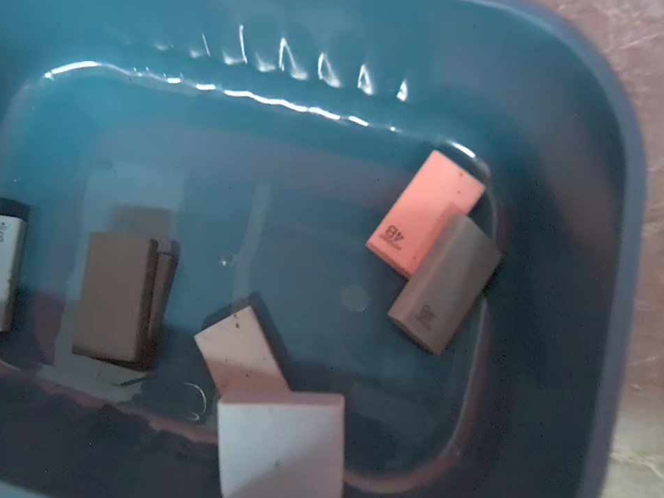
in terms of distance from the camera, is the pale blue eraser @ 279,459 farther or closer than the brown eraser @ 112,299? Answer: closer
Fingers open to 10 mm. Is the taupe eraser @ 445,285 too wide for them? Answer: yes
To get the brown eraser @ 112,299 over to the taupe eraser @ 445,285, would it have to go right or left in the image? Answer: right
